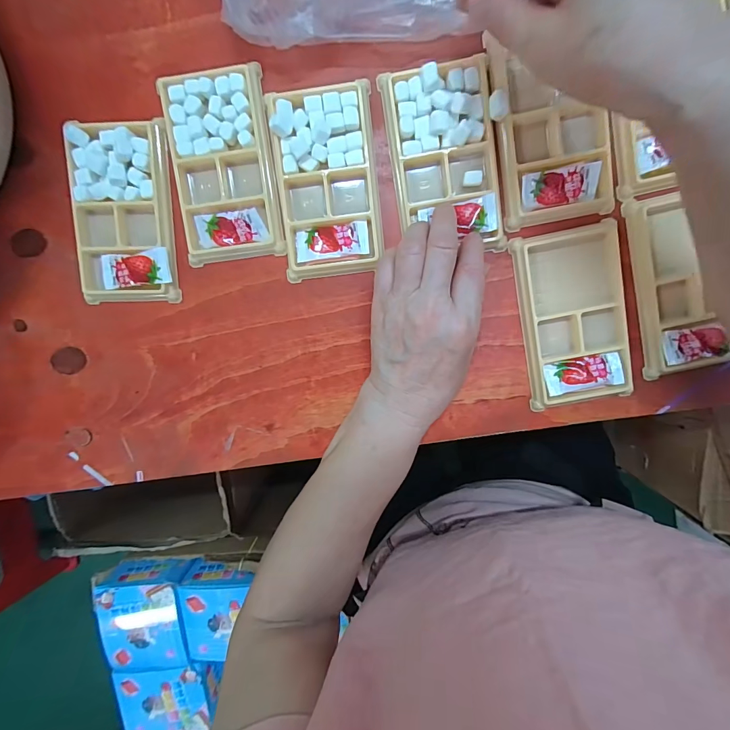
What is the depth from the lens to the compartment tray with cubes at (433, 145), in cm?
27.9
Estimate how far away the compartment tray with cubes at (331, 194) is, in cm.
28.7
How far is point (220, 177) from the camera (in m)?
0.281
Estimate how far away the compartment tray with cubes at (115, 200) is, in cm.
29.7
